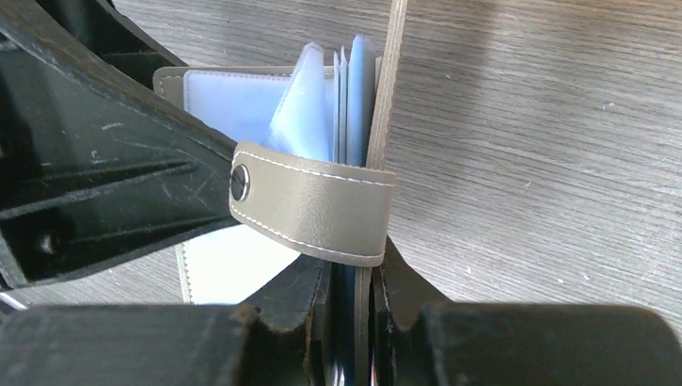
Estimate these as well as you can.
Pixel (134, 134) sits 4.6 inches from the camera.
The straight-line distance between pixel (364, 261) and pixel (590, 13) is 6.2 inches.
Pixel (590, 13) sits 6.6 inches from the camera.
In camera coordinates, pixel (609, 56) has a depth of 6.6 inches.
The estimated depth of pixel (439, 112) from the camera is 8.1 inches.
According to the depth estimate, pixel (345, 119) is 3.9 inches from the camera.
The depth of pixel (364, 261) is 3.6 inches.
